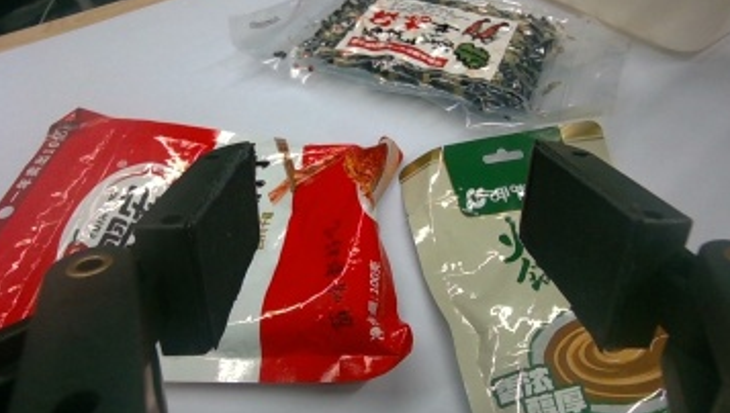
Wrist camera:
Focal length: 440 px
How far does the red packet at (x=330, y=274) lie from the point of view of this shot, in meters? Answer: ~0.196 m
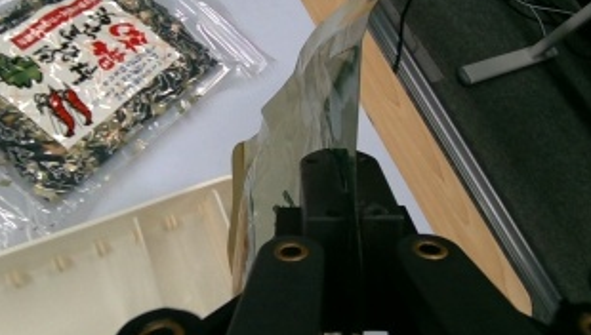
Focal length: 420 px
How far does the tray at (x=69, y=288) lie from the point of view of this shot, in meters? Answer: ~0.278 m
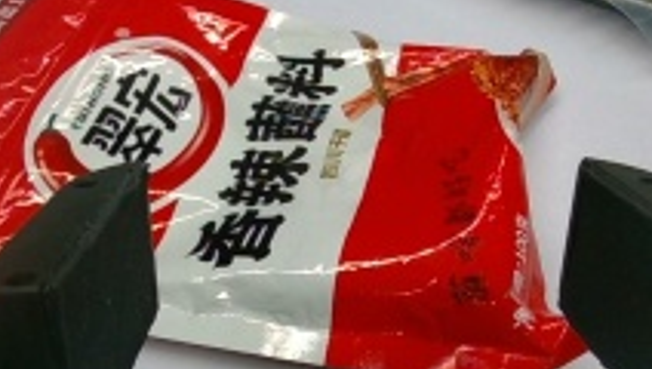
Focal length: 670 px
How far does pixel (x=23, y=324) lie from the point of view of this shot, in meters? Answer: ~0.072 m
